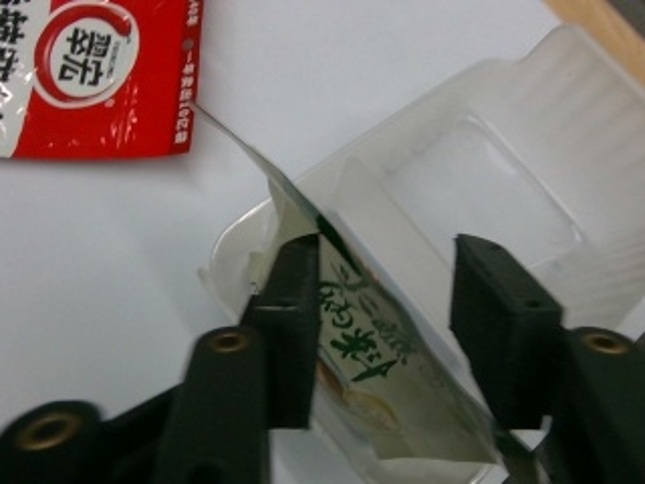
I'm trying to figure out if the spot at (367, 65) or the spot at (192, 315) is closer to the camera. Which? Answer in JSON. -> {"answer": "spot at (192, 315)"}
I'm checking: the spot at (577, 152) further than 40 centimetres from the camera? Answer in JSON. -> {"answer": false}
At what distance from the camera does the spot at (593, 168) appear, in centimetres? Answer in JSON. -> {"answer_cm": 26.4}
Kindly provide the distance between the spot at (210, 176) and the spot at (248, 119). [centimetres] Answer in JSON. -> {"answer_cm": 4.7}
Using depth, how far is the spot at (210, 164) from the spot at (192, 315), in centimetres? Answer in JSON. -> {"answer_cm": 9.4}
